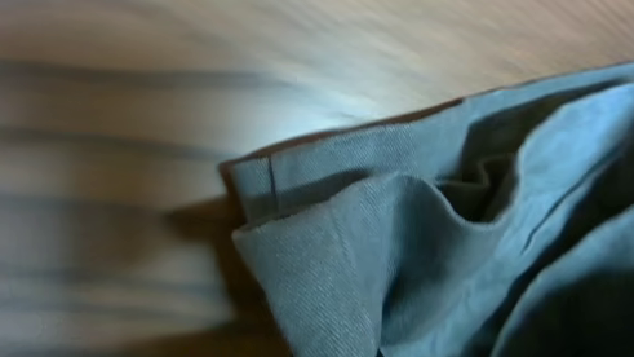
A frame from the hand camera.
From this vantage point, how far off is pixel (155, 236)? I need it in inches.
3 in
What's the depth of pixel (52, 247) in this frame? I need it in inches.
3 in
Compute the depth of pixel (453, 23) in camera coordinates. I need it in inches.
4 in
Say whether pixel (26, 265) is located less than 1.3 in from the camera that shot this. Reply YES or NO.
NO
